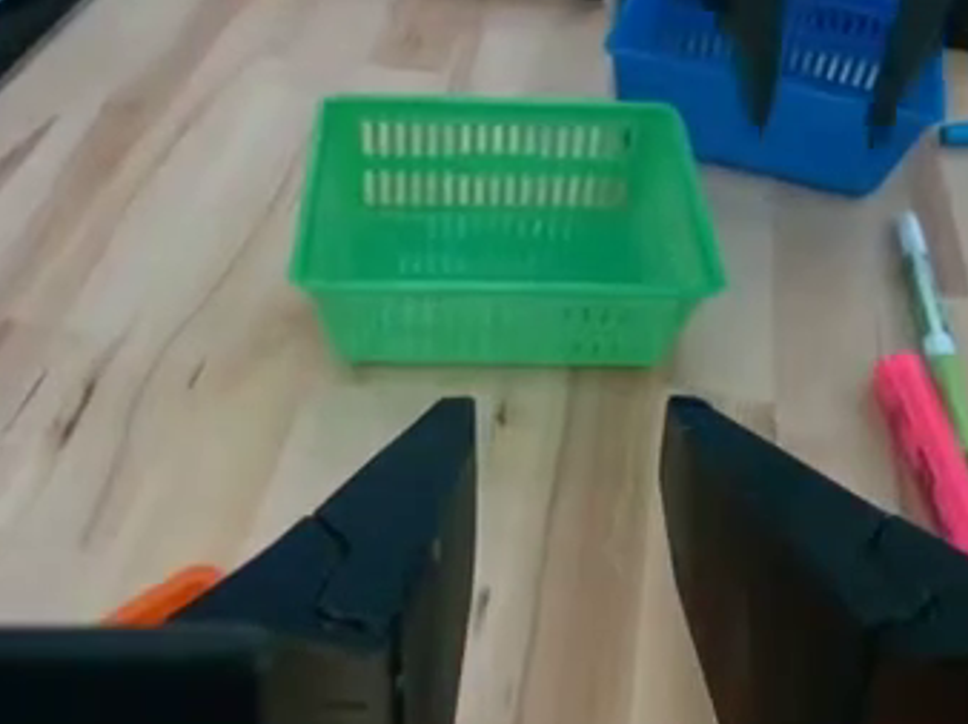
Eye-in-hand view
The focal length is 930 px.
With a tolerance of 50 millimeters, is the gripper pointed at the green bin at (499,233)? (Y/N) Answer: N.
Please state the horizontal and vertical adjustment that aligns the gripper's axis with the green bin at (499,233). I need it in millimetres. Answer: Left 7 millimeters, down 65 millimeters.
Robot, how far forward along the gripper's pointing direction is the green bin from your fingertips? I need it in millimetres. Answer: Approximately 303 millimeters.
